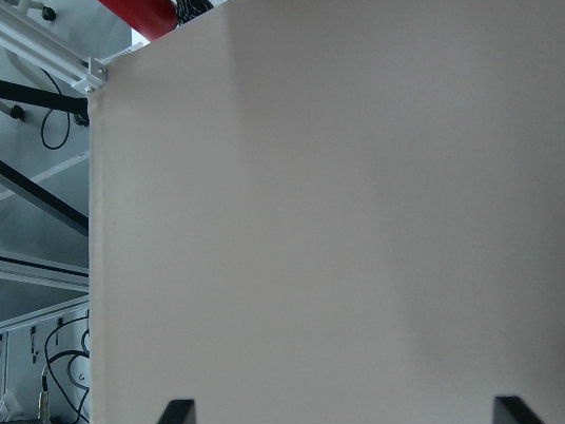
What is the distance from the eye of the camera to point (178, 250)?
464 mm

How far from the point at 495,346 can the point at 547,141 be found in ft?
0.476

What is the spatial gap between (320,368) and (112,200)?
283mm

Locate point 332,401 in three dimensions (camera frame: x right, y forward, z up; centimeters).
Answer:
(3.8, 36.8, -14.4)

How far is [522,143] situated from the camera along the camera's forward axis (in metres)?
0.342

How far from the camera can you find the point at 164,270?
46.7 centimetres

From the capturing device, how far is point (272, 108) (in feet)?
1.483

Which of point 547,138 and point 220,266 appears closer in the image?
point 547,138

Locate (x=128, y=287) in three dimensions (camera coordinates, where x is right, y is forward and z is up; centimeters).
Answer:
(-15.0, 48.2, -7.4)

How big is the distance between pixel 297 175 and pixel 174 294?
0.524 ft

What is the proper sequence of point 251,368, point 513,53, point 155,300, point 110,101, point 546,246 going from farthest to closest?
point 110,101 > point 155,300 > point 251,368 > point 513,53 > point 546,246

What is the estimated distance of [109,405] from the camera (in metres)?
0.461

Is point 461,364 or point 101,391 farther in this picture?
point 101,391

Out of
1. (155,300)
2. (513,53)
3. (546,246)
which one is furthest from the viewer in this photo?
(155,300)

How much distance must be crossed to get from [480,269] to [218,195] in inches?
9.36

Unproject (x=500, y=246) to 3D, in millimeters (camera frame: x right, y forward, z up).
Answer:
(151, 333, -24)

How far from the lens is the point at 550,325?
1.001 ft

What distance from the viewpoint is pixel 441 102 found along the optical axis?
379 mm

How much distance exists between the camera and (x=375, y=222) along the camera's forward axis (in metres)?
0.382

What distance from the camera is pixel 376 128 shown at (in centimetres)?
40.0

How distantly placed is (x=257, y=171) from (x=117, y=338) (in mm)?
210

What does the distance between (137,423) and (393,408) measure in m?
0.238

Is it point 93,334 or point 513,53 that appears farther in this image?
point 93,334
